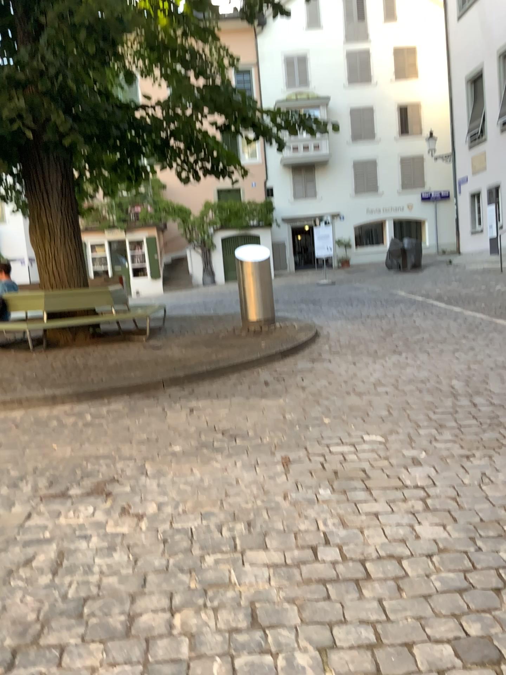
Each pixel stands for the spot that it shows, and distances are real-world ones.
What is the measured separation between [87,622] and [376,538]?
120cm

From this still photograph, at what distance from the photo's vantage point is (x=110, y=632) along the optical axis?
1875 millimetres

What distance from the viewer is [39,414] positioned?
13.8ft

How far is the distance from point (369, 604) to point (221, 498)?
99 centimetres

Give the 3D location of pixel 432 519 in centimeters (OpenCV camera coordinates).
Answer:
(81, 85, 252)

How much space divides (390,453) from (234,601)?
1530mm

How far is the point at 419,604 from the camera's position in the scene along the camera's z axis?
198 centimetres

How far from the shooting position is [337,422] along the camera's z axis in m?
3.81

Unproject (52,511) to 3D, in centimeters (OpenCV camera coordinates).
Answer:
(-96, 88, 271)

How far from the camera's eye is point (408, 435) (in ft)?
11.6

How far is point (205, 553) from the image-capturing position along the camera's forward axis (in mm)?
2314

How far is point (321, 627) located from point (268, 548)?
499 mm

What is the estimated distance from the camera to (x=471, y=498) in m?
2.71

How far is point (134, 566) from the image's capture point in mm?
2238

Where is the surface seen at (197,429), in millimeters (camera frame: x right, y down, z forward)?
(-363, 667, 3760)

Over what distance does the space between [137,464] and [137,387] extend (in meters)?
1.56

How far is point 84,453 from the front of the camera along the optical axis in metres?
3.41
